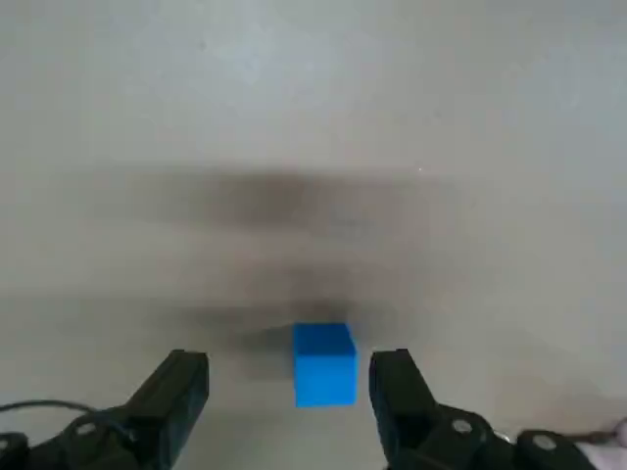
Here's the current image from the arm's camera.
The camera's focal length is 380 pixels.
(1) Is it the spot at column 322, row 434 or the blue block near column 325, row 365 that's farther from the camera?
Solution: the spot at column 322, row 434
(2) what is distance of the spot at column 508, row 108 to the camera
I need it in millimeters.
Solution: 213 mm
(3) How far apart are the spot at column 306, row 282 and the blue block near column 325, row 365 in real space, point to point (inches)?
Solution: 2.0 in
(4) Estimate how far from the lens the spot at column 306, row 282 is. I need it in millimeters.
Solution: 232 mm
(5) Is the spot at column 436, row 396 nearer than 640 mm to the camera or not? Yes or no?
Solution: yes
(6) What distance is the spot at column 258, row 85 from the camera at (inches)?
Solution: 7.7 in
